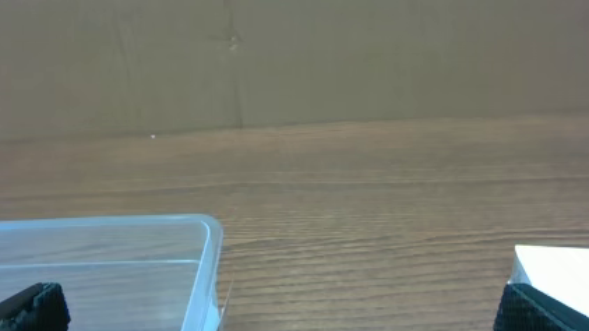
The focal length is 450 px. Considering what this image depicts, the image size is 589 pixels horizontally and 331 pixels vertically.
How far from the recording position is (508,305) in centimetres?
9.3

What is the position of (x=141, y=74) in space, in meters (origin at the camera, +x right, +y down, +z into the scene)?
(-0.211, -0.125, 0.609)

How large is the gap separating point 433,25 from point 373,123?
14.6 centimetres

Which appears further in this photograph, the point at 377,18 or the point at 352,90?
the point at 352,90

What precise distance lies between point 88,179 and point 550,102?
1.981ft

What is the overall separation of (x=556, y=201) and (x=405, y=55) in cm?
25.4

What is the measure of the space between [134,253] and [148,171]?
275 mm

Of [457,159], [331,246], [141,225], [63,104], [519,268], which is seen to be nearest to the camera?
[141,225]

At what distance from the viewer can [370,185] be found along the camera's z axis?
48.6 centimetres

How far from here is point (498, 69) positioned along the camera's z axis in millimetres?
591

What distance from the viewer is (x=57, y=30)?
582 mm

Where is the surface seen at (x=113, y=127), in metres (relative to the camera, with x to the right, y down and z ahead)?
(-0.265, -0.055, 0.650)

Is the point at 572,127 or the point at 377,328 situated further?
the point at 572,127

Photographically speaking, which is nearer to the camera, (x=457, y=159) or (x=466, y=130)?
(x=457, y=159)

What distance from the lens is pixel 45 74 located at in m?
0.613

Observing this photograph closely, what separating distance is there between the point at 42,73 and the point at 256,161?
0.337 m

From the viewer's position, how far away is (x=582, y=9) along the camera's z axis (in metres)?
0.552

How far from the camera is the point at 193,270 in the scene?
29.0 centimetres

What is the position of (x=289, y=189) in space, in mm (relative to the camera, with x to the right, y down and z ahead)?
(-6, 25, 489)

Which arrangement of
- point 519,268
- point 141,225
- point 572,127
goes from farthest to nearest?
point 572,127 → point 519,268 → point 141,225

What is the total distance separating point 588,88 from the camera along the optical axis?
0.599 m

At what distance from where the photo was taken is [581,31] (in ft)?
1.854

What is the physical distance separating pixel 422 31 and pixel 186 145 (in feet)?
1.116
